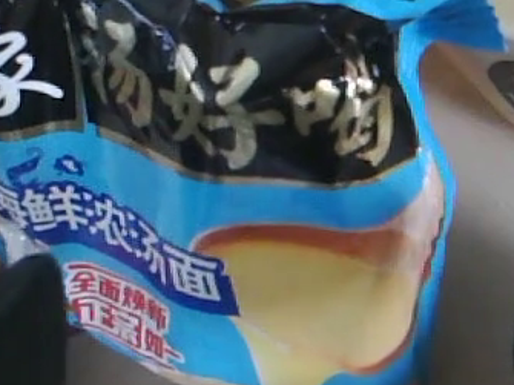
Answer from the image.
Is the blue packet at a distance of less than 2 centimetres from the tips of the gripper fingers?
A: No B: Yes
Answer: A
